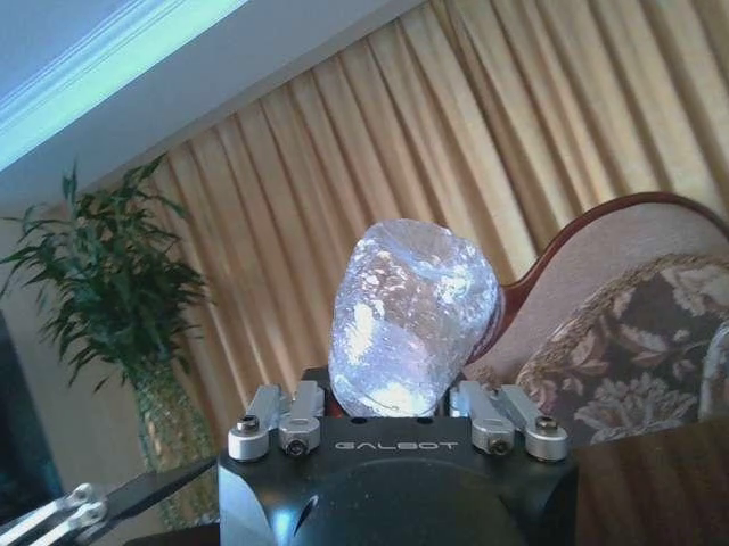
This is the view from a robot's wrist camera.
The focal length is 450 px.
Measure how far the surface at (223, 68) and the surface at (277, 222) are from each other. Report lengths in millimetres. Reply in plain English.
The distance of the surface at (223, 68) from the surface at (277, 222) is about 846 millimetres.
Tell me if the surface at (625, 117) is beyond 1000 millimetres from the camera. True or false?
True.
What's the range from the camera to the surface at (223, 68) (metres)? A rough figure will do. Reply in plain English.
From the lens, the surface at (223, 68) is about 2.08 metres away.
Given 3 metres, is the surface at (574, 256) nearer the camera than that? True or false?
True.
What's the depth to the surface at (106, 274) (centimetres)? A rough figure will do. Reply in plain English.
The camera is separated from the surface at (106, 274) by 201 centimetres.
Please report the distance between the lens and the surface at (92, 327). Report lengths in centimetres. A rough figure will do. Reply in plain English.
From where the picture was taken, the surface at (92, 327) is about 202 centimetres away.
